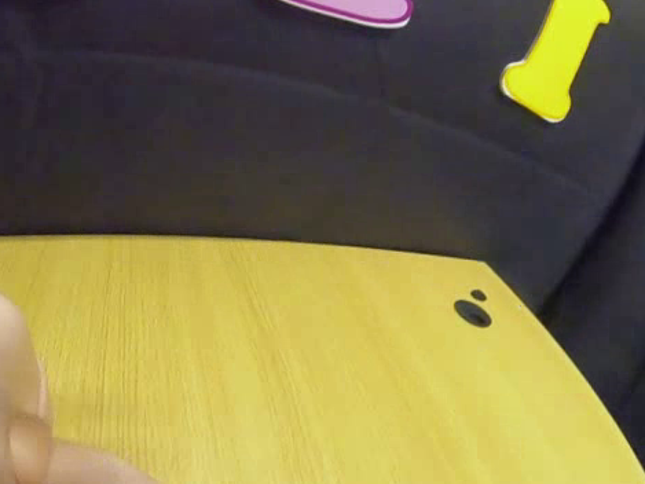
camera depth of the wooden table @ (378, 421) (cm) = 34.0
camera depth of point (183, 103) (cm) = 37.8
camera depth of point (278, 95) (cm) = 40.9
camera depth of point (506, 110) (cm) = 50.8
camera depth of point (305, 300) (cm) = 45.9
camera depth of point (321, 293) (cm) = 47.6
